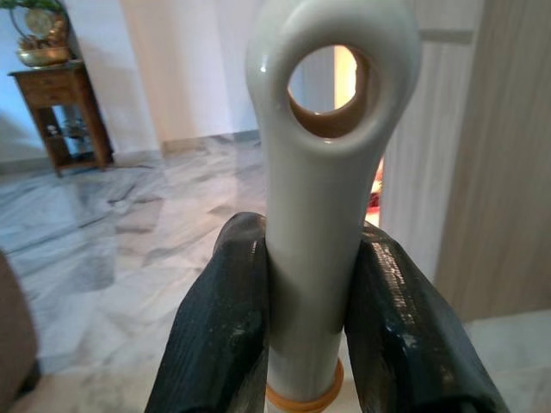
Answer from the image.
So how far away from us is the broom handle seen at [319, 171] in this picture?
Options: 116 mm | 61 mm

61 mm

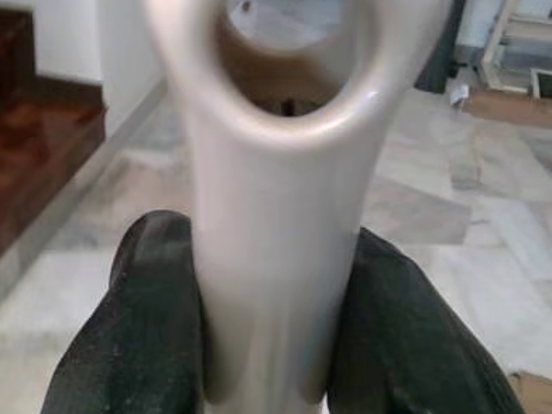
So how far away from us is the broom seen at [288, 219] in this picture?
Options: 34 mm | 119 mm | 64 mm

64 mm

